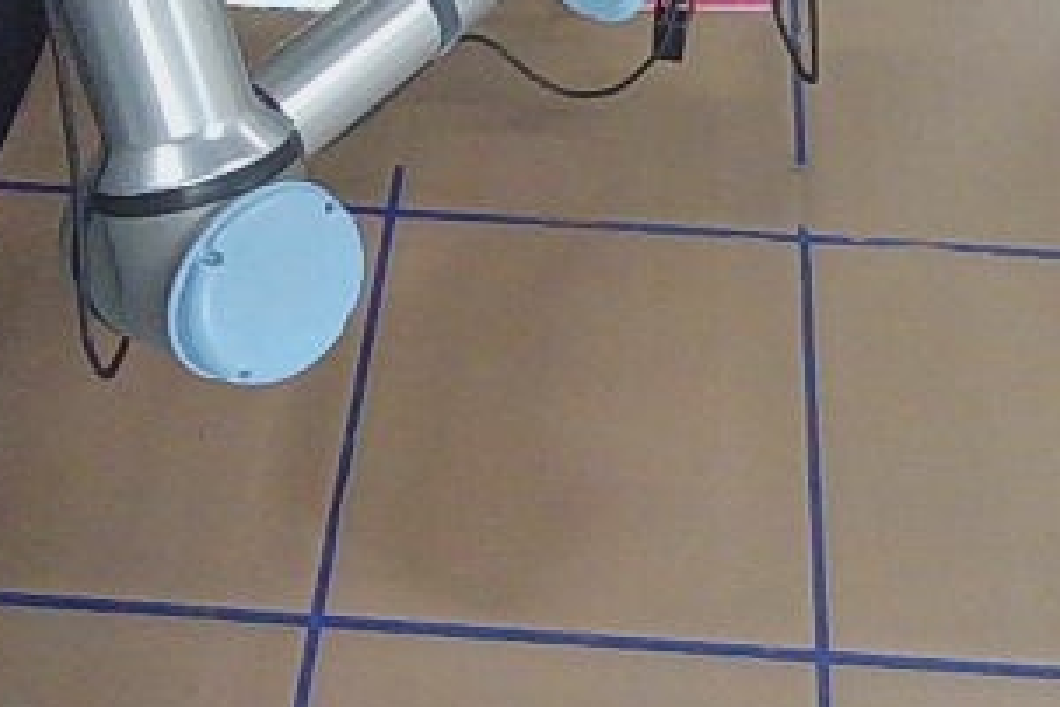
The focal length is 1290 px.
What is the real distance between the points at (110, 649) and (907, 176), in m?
0.841
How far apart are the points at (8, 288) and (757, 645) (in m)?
0.744
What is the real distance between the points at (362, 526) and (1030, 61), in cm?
84.4
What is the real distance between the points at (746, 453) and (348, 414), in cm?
34.7
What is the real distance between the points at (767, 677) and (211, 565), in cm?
45.3
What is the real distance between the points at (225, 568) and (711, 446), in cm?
41.6
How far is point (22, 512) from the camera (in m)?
1.073
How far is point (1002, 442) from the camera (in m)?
1.114
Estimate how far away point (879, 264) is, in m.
1.221
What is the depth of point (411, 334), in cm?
117.8
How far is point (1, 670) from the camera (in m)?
1.002
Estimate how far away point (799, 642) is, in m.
1.010
